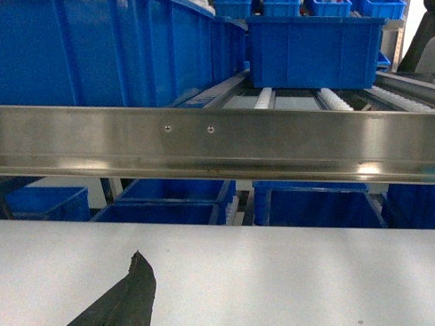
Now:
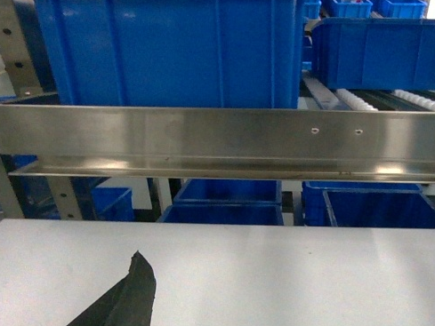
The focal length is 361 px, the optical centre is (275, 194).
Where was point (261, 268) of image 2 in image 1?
[116, 263]
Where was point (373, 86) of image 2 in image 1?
[299, 85]
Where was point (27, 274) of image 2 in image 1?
out of view
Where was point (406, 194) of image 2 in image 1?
[352, 194]
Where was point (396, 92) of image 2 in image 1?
[321, 91]
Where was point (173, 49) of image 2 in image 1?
[21, 48]
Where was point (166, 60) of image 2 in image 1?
[16, 59]
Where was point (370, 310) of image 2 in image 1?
[202, 305]
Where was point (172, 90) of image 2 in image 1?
[27, 88]
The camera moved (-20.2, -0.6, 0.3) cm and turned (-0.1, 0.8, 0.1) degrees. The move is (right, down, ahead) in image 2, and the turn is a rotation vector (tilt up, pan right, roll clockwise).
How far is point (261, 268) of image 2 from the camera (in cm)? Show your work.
Match in image 1: (116, 263)
Lens distortion: small
With the camera's turn undone = (116, 263) rotated by (0.1, -0.8, -0.1) degrees = (110, 263)
Shift in x = 110 - 261 = -151 px
Pixels from centre = 110 - 275 = -165 px
Depth = (focal length * move right - pixels from centre * move ahead) / shift = (361 * (-20.2) - (-165) * 0.3) / (-151) = (-7292.2 - (-49.5)) / (-151) = -7242.7 / (-151) = 48.0 cm
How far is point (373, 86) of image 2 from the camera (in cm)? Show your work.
Match in image 1: (299, 85)
Lens distortion: small
With the camera's turn undone = (299, 85) rotated by (0.1, -0.8, -0.1) degrees = (294, 84)
Shift in x = 294 - 373 = -79 px
Pixels from centre = 294 - 275 = 19 px
Depth = (focal length * move right - pixels from centre * move ahead) / shift = (361 * (-20.2) - 19 * 0.3) / (-79) = (-7292.2 - 5.7) / (-79) = -7297.9 / (-79) = 92.4 cm
